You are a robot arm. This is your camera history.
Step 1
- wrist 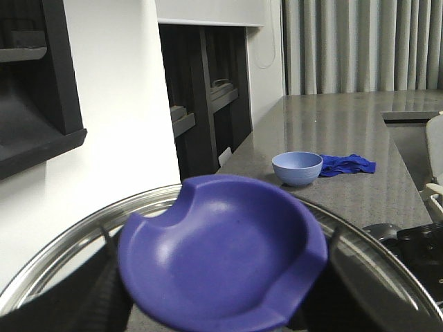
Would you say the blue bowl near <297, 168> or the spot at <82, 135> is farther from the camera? the blue bowl near <297, 168>
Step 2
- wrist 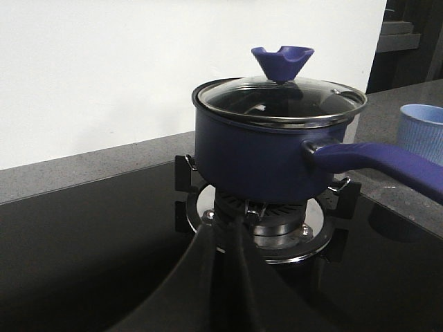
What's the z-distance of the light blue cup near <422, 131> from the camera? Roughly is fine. 0.46 meters
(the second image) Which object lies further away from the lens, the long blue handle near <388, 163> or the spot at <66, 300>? the spot at <66, 300>
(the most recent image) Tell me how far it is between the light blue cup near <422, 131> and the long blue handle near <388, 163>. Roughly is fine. 0.29 meters
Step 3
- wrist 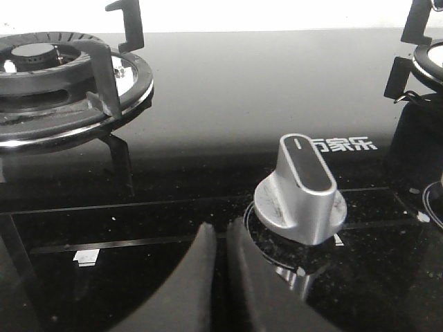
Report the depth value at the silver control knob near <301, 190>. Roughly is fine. 0.14 meters
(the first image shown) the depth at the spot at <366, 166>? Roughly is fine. 1.04 meters
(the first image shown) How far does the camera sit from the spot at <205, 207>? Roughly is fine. 0.12 meters
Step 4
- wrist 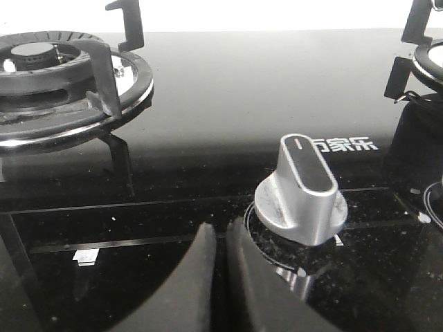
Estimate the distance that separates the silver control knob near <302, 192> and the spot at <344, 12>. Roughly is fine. 0.54 meters
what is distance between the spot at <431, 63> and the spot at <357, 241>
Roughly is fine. 0.25 meters
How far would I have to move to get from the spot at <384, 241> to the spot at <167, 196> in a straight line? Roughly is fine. 0.12 meters
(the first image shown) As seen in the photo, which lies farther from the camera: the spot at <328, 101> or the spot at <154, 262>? the spot at <328, 101>
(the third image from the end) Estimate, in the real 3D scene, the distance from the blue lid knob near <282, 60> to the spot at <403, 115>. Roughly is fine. 0.28 meters
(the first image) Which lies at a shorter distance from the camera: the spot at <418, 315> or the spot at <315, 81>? the spot at <418, 315>
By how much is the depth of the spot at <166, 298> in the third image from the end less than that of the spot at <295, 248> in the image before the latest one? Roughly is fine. 0.09 meters
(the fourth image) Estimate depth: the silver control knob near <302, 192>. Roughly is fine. 0.14 meters
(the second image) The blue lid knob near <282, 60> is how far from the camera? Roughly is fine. 0.30 meters
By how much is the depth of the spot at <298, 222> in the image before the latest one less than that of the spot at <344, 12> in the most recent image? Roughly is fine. 0.43 meters
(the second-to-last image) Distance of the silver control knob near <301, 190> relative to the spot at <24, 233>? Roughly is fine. 0.14 meters
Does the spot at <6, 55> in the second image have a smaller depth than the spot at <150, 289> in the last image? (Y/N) N
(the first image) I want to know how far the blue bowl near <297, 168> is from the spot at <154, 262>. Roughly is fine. 0.96 meters
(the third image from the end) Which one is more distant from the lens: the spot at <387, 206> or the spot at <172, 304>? the spot at <387, 206>
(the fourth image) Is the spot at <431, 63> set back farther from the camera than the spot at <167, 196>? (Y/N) Y
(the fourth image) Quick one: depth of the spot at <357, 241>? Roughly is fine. 0.17 meters
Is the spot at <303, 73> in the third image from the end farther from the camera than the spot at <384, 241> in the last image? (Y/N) Y
